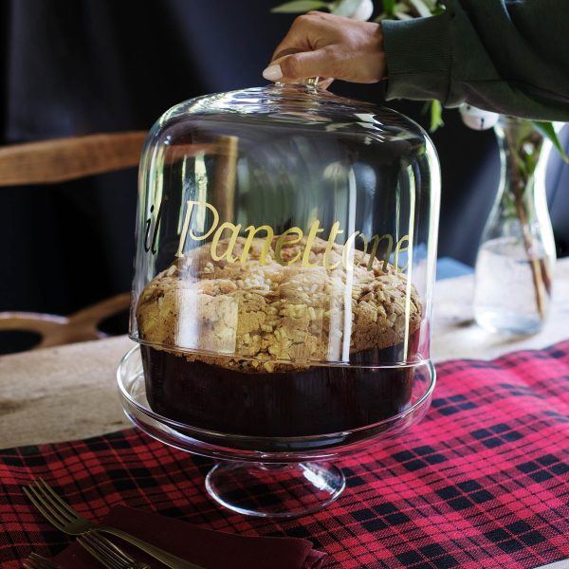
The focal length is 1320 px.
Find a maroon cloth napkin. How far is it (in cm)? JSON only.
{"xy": [199, 545], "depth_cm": 99.2}
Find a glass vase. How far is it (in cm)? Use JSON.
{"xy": [516, 238], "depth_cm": 141.8}
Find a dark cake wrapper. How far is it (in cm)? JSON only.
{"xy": [277, 395], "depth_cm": 99.7}
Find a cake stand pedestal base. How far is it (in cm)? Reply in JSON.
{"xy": [275, 487], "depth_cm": 109.3}
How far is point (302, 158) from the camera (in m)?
1.04
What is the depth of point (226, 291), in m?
1.01
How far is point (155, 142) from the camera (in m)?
1.10
